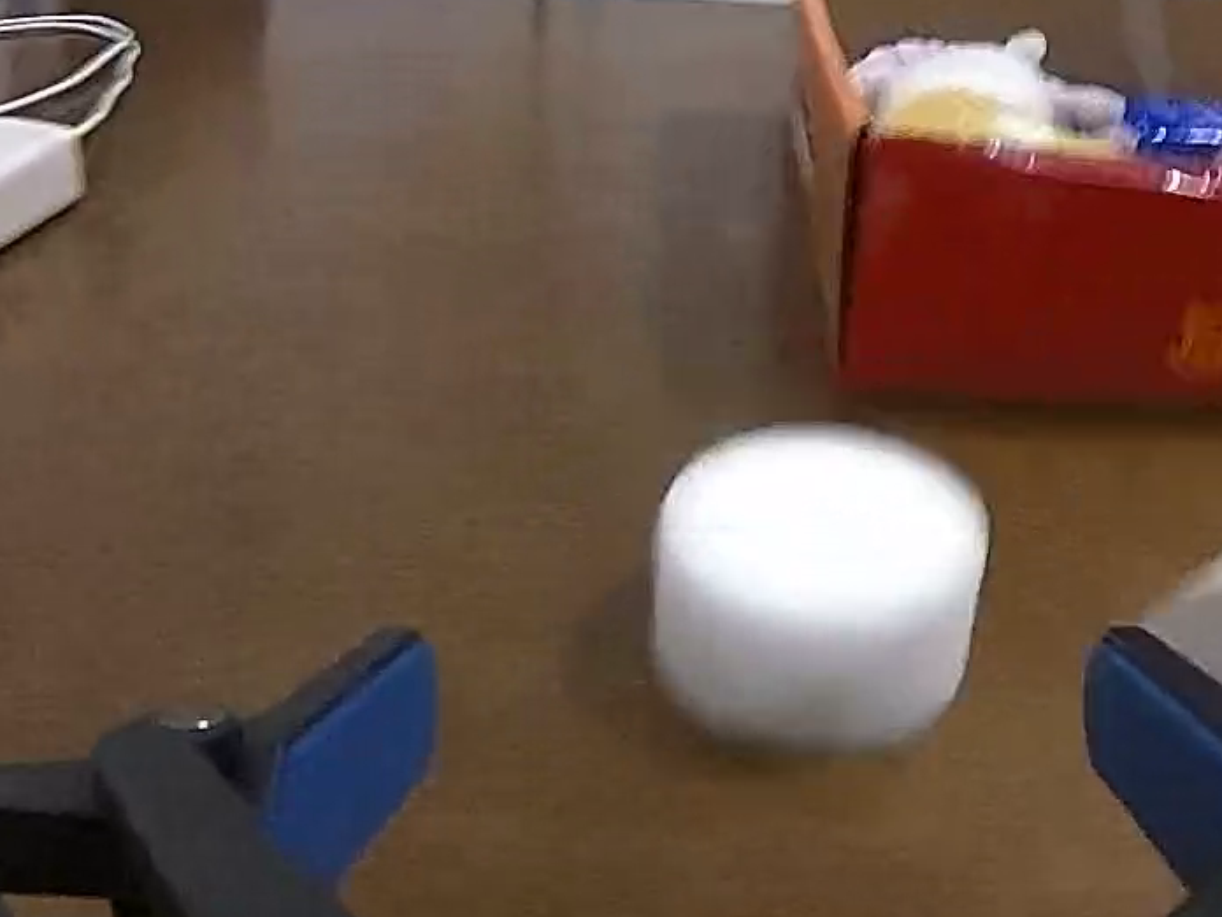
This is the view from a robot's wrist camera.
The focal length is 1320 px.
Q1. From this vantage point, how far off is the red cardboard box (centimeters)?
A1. around 32.2cm

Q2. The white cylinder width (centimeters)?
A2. around 5.6cm

